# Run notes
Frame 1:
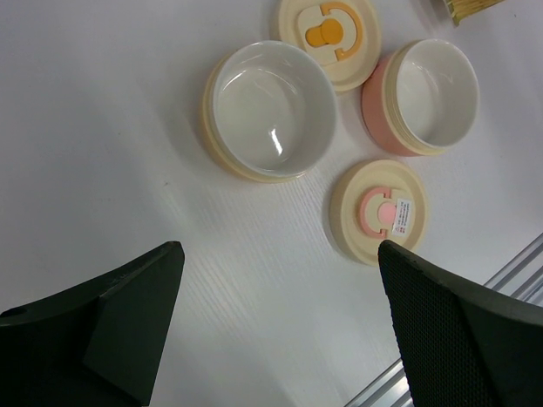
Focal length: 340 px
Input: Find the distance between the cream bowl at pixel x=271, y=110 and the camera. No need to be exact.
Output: 32 cm
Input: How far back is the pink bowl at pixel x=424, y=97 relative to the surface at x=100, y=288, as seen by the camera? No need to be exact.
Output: 29 cm
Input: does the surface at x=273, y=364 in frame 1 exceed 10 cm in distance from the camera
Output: Yes
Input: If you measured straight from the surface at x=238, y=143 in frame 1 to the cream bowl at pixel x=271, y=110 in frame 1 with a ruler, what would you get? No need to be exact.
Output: 5 cm
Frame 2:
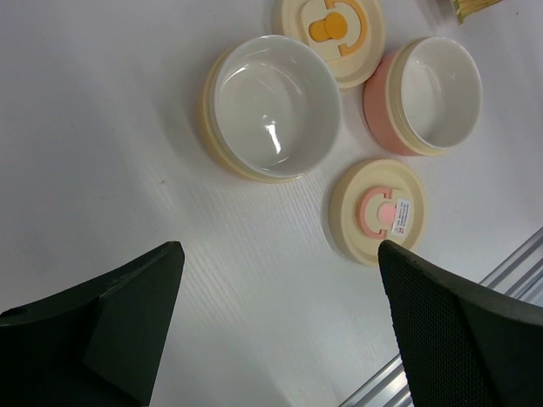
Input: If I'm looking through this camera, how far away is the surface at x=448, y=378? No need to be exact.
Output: 9 cm
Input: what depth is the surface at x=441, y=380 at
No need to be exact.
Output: 9 cm
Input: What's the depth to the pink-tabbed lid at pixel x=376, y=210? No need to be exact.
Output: 35 cm
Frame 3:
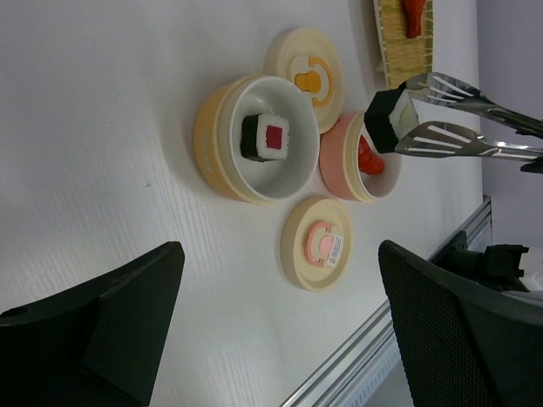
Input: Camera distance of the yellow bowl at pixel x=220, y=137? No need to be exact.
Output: 27 cm
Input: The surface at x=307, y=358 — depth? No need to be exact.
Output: 43 cm
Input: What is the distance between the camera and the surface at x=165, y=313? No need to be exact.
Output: 13 cm
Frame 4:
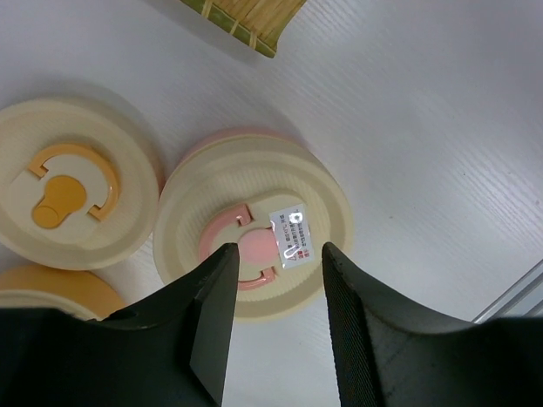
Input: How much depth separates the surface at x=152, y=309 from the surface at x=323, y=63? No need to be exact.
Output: 15 cm
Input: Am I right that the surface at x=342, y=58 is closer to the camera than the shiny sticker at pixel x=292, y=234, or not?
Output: No
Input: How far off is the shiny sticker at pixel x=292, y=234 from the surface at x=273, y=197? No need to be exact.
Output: 3 cm
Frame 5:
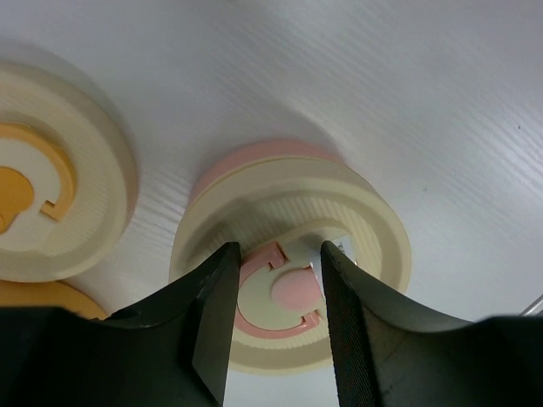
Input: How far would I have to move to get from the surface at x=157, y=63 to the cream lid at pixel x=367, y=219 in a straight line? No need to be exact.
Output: 13 cm
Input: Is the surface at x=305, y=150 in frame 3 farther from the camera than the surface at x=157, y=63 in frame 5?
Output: Yes
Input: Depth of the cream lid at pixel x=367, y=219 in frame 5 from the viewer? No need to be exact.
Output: 15 cm
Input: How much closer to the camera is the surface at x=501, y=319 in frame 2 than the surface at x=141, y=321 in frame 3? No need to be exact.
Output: 4 cm
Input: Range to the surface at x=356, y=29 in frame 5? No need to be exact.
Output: 17 cm
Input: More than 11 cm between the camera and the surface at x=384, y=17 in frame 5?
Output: Yes
